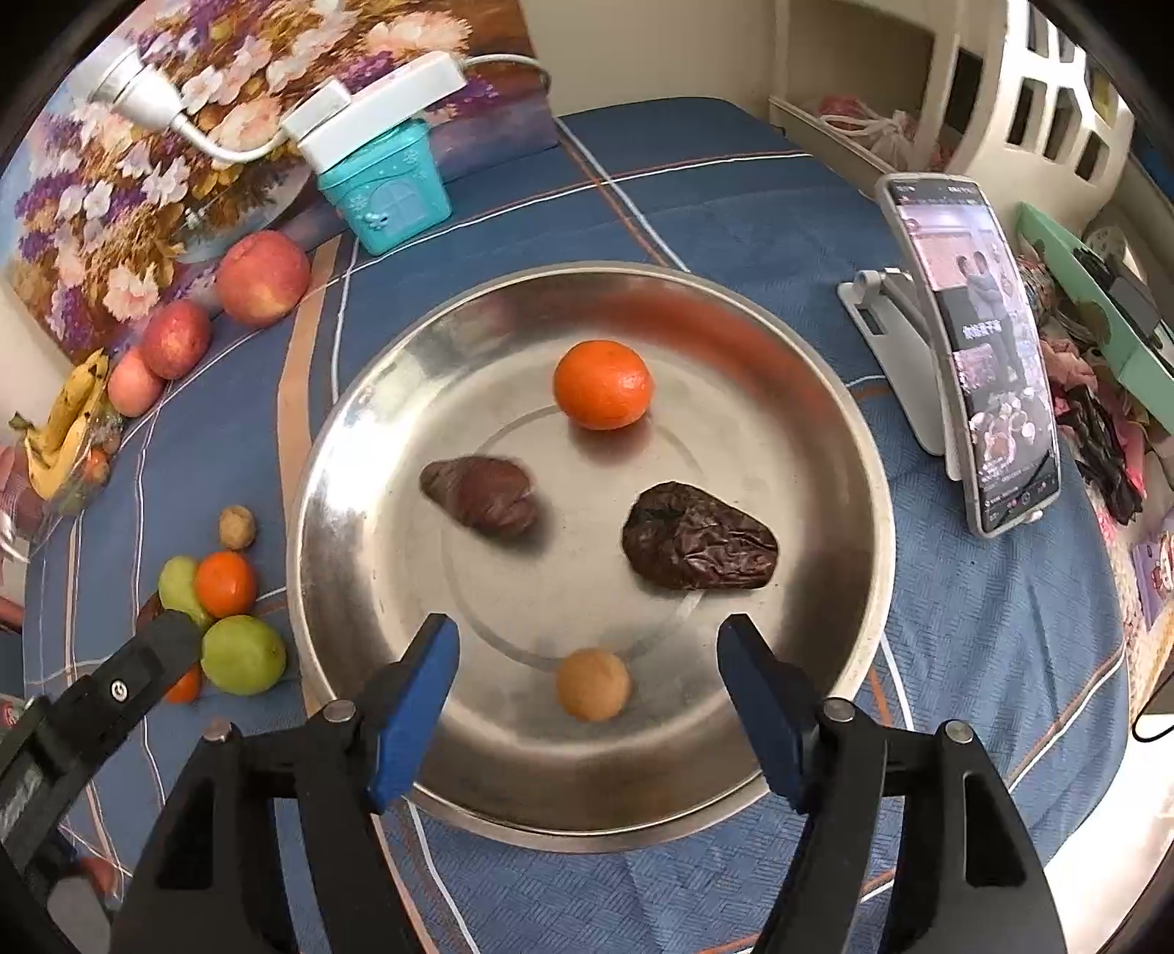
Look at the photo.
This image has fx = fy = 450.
To tow the green fruit at (242, 660) over to the orange at (601, 379), which way should the robot drag it, right or left?
1) right
2) left
1) right
If tape were laid horizontally from the left edge of the picture, which would it reach using less tape, the orange at (601, 379) or the green fruit at (242, 660)?
1) the green fruit
2) the orange
1) the green fruit
